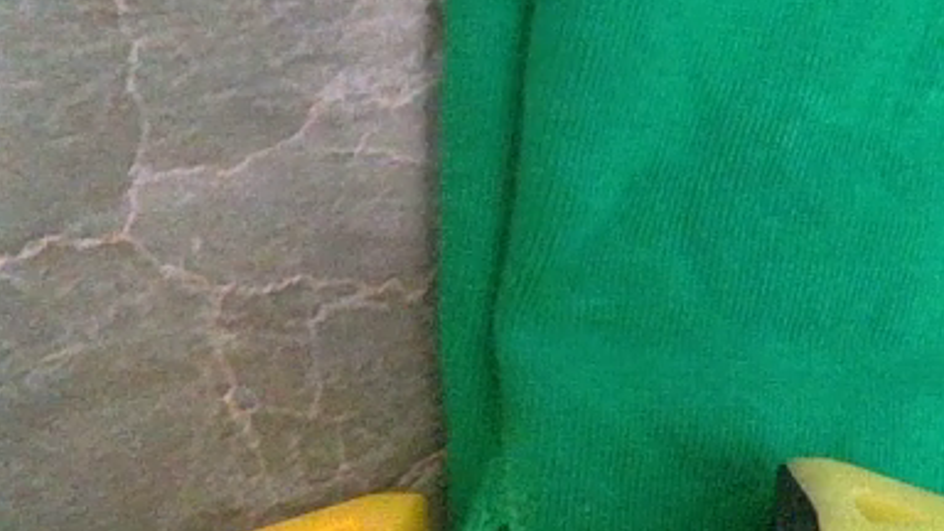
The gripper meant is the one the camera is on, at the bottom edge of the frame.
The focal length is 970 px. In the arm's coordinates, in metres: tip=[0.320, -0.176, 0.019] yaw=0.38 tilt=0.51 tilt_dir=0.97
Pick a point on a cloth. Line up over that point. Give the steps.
Cloth: at (913, 97)
Going straight down, the gripper lands at: (600, 512)
Error right in the picture ≈ 0.037 m
Error up in the picture ≈ 0.038 m
Picture right, in the arm's axes = (cos(yaw), sin(yaw)) = (cos(0.38), sin(0.38)) = (0.929, 0.371)
Picture up, in the arm's axes = (-sin(yaw), cos(yaw)) = (-0.371, 0.929)
Move = error right × picture right + error up × picture up = 0.037 × (0.929, 0.371) + 0.038 × (-0.371, 0.929) = (0.020, 0.049) m
Goal = tip + move = (0.320, -0.176) + (0.020, 0.049) = (0.340, -0.127) m
Distance to move = √(0.020² + 0.049²) = 0.053 m
Already lined up (within 0.02 m)? 0.053 ≥ 0.02, so no
